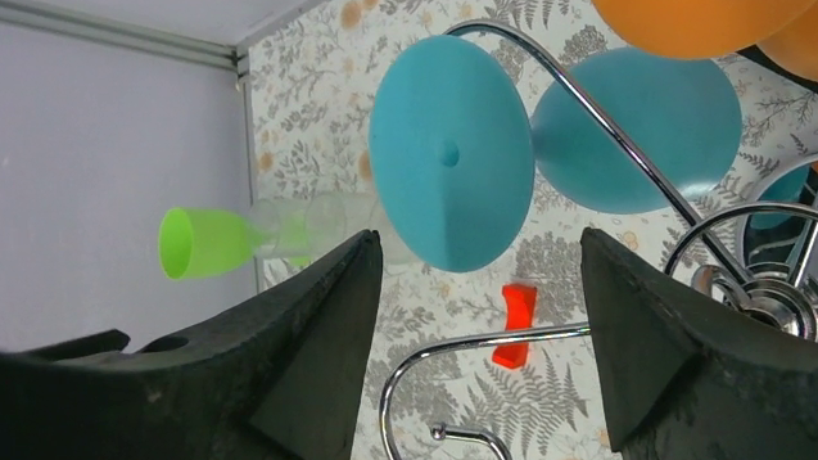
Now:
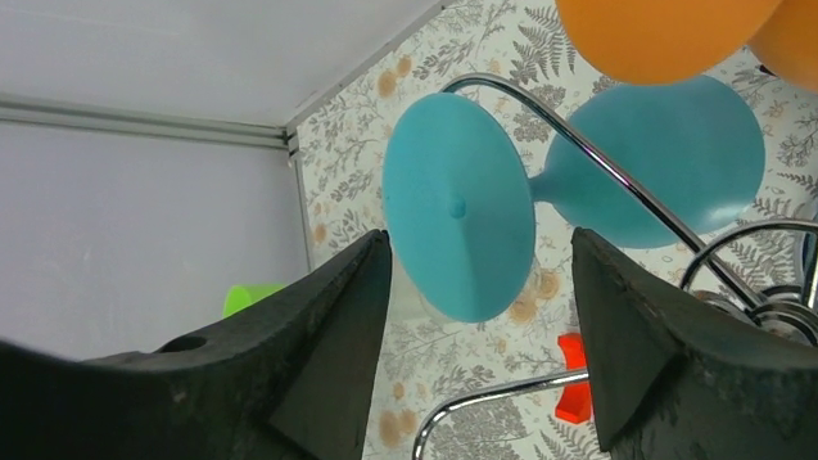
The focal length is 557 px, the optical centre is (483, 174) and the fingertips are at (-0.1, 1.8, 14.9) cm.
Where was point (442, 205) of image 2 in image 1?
[433, 151]
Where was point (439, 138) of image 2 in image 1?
[438, 81]
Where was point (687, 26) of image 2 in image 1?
[712, 0]
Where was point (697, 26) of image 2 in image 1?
[723, 2]
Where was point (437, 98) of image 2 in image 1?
[440, 40]
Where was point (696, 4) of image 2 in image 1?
out of view
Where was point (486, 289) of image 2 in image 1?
[467, 241]
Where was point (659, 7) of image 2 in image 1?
out of view
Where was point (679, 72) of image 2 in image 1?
[705, 48]
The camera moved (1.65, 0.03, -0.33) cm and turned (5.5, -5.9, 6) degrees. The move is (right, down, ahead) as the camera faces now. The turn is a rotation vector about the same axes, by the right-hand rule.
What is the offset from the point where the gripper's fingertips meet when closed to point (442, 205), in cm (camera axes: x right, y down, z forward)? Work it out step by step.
In image 1: (433, 151)
Lens distortion: small
Without the rotation = (433, 151) rotated by (-5.5, 5.9, -6) degrees = (491, 207)
Disparity in x = 491 − 442 = 49 px
Pixels from centre = 491 − 483 = 8 px
Depth = (focal length × move right − pixels from centre × move ahead) ÷ disparity = (557 × 1.65 − 8 × (-0.33)) ÷ 49 = (919.05 − (-2.64)) ÷ 49 = 921.69 ÷ 49 = 18.8 cm
Right of the camera = (x − centre x) × depth ÷ focal length = (442 − 483) × 18.8 ÷ 557 = -1.4 cm
Down from the camera = (y − centre y) × depth ÷ focal length = (205 − 174) × 18.8 ÷ 557 = 1.0 cm
Offset = (right, down, depth) − fingertips = (-1.4, 1.0, 18.8) − (-0.1, 1.8, 14.9) = (-1.3, -0.8, 3.9) cm
Between the fingers? no
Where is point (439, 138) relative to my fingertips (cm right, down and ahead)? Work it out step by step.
In image 1: (438, 81)
Lens distortion: small
Without the rotation = (438, 81) rotated by (-5.5, 5.9, -6) degrees = (489, 138)
Disparity in x = 489 − 439 = 50 px
Pixels from centre = 489 − 483 = 6 px
Depth = (focal length × move right − pixels from centre × move ahead) ÷ disparity = (557 × 1.65 − 6 × (-0.33)) ÷ 50 = (919.05 − (-1.98)) ÷ 50 = 921.03 ÷ 50 = 18.4 cm
Right of the camera = (x − centre x) × depth ÷ focal length = (439 − 483) × 18.4 ÷ 557 = -1.5 cm
Down from the camera = (y − centre y) × depth ÷ focal length = (138 − 174) × 18.4 ÷ 557 = -1.2 cm
Offset = (right, down, depth) − fingertips = (-1.5, -1.2, 18.4) − (-0.1, 1.8, 14.9) = (-1.4, -3.0, 3.5) cm
Between the fingers? no
